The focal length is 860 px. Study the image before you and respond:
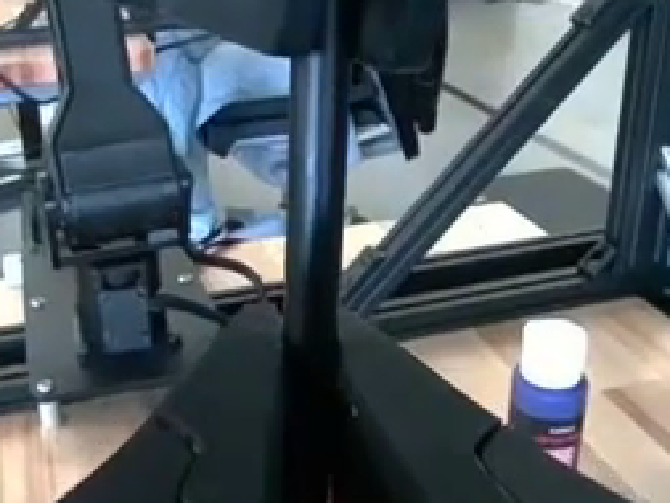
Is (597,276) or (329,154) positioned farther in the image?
(597,276)

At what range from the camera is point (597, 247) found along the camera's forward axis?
642 mm

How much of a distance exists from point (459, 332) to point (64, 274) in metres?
0.284

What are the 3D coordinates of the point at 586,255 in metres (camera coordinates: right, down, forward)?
(0.181, 0.002, 0.656)

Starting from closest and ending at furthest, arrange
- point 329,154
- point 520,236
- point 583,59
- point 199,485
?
point 199,485
point 329,154
point 583,59
point 520,236

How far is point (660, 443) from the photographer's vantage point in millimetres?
497

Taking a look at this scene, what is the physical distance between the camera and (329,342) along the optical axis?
94 mm

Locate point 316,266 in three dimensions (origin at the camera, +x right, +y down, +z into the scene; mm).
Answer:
(-2, 1, 91)

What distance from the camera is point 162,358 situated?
0.519 m

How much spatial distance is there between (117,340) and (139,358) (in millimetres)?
17

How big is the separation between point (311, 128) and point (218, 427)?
0.105ft

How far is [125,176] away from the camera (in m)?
0.469

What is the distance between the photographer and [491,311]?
609 mm

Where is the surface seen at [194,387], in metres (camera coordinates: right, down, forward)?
(-0.014, 0.013, 0.082)

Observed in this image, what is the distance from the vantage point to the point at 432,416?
77 mm

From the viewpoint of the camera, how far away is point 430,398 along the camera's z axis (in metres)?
0.081

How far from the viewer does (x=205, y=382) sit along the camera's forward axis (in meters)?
0.083

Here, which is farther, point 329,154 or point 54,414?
point 54,414

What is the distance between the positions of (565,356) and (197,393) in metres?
0.347

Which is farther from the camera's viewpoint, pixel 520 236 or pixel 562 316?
pixel 520 236

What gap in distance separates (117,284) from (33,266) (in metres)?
0.152

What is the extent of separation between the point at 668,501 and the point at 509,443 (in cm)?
42.4

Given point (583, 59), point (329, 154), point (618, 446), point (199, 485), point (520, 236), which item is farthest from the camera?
point (520, 236)
